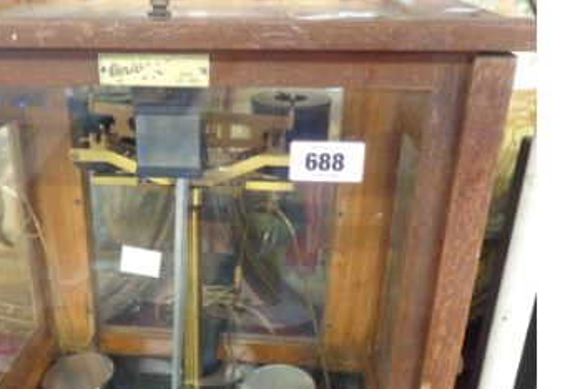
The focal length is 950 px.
Q1. I need the actual distance from the wooden case top seen at (195, 22) to the wooden case frame seen at (421, 273), not the on-screen one. (in cm) Use a full sentence.
A1. The segment joining the wooden case top seen at (195, 22) and the wooden case frame seen at (421, 273) has a length of 20.0 cm.

Q2. What is the true 3D distance from pixel (466, 172) to the maker's name plate seen at (153, 70)? (in cm) Use a full sentence.
A2. The direct distance between pixel (466, 172) and the maker's name plate seen at (153, 70) works out to 18.6 cm.

Q3. Straight-line distance, pixel (210, 315) to pixel (105, 381)? (in cm) Use a full sentence.
A3. Measured in 3D, the distance from pixel (210, 315) to pixel (105, 381) is 11.2 cm.

Q4. Find the distance between pixel (294, 349) and the camera. (in cm) Use a full sentence.
A4. The z-distance from the camera to pixel (294, 349) is 79.3 cm.

Q5. Which is the more distant of the wooden case top and pixel (105, 381)? Use a full sentence.
A5. From the camera's viewpoint, the farther of the wooden case top and pixel (105, 381) is pixel (105, 381).

Q6. What's nearer the camera in this picture, pixel (210, 315) or pixel (466, 172)? Use a full sentence.
A6. Of pixel (210, 315) and pixel (466, 172), the one in front from the camera's view is pixel (466, 172).

